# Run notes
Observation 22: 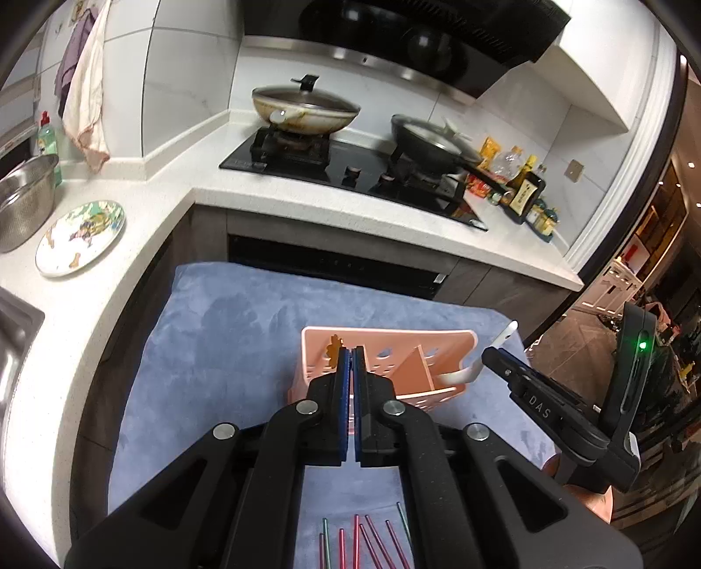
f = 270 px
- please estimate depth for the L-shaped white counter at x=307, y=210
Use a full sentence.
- The L-shaped white counter at x=307, y=210 appears at a camera distance of 544 millimeters.
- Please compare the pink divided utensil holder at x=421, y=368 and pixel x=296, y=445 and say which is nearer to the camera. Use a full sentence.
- Of the pink divided utensil holder at x=421, y=368 and pixel x=296, y=445, the lower depth value goes to pixel x=296, y=445.
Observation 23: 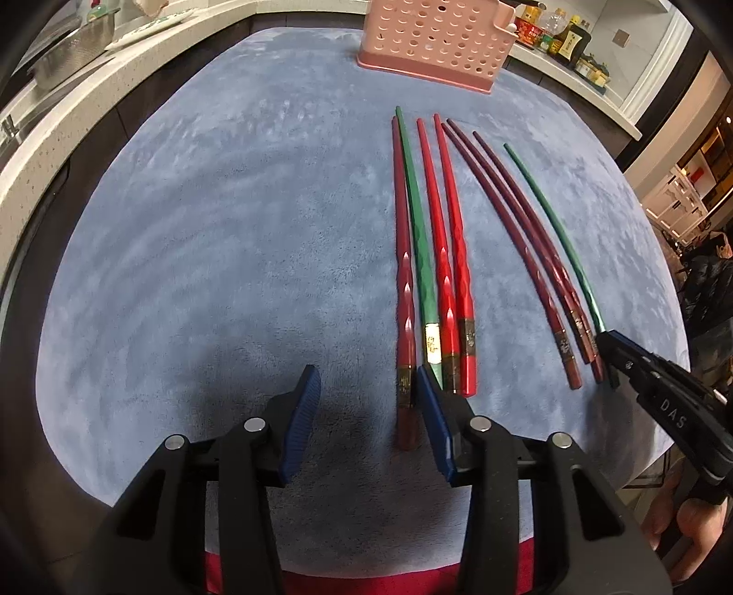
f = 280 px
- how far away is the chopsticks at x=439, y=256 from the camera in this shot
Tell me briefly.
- The depth of the chopsticks at x=439, y=256 is 153 millimeters.
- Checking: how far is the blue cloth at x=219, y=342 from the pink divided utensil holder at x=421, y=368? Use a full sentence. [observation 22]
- A string stretched from the blue cloth at x=219, y=342 to the pink divided utensil holder at x=421, y=368 would measure 264 millimeters.
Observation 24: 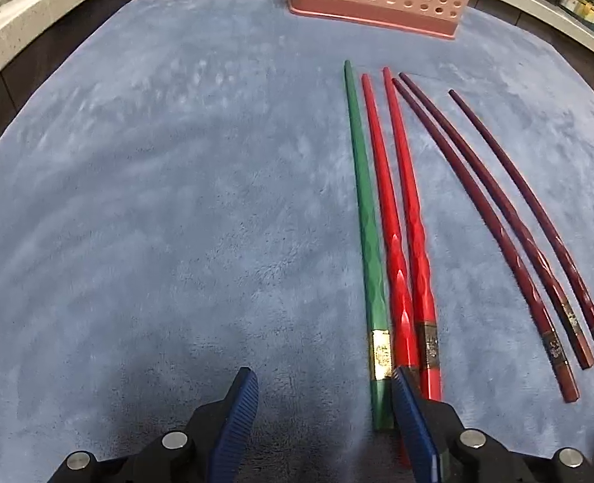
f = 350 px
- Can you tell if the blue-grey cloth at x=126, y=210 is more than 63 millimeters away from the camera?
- yes
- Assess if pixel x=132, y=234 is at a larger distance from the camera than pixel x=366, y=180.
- no
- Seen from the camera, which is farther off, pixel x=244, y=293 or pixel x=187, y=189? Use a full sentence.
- Checking pixel x=244, y=293 against pixel x=187, y=189, the farther from the camera turns out to be pixel x=187, y=189.
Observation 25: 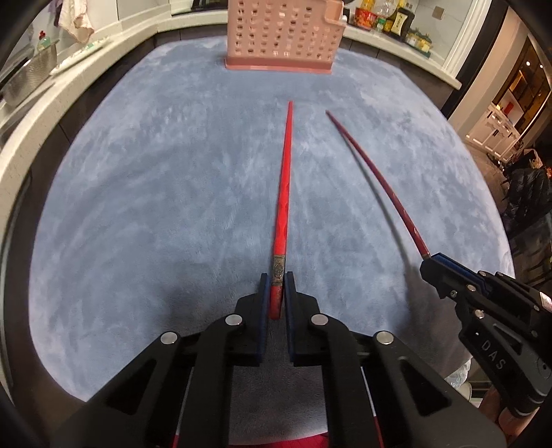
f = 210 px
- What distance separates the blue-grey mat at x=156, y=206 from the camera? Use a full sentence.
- From the lens, the blue-grey mat at x=156, y=206 is about 153 millimeters away.
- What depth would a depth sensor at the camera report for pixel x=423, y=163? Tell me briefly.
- The distance between the lens and pixel x=423, y=163 is 225 millimeters.
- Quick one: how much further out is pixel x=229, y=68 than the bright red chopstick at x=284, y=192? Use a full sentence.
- Along the optical axis, pixel x=229, y=68 is offset behind the bright red chopstick at x=284, y=192 by 97 millimeters.
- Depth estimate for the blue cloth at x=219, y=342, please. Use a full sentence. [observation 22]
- From where the picture was taken, the blue cloth at x=219, y=342 is about 335 millimeters away.
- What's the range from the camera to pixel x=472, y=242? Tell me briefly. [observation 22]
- The z-distance from the camera to pixel x=472, y=242 is 644 millimeters.
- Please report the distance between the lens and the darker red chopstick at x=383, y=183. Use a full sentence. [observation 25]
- The darker red chopstick at x=383, y=183 is at a depth of 184 millimeters.
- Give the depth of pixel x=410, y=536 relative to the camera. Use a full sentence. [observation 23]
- Relative to the camera, pixel x=410, y=536 sits at a depth of 96 millimeters.
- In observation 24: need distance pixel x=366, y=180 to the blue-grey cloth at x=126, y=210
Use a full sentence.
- A straight line from pixel x=366, y=180 to the blue-grey cloth at x=126, y=210 would be 120 millimeters long.
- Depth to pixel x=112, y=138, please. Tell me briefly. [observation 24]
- The camera sees pixel x=112, y=138 at a depth of 180 millimeters.
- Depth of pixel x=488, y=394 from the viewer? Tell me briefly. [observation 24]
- The scene depth at pixel x=488, y=394 is 119 millimeters.
